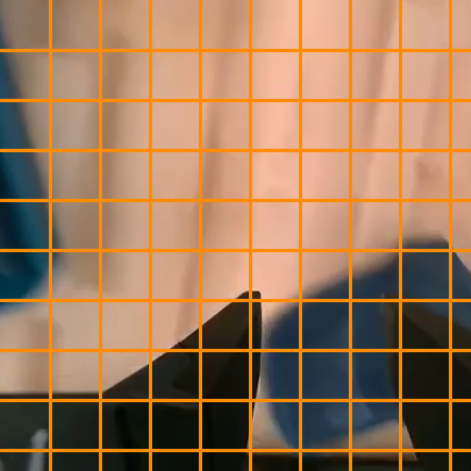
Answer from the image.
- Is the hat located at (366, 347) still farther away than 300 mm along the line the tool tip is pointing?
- No.
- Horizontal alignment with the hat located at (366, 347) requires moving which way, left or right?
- Right.
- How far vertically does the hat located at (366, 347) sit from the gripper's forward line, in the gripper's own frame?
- 139 mm down.
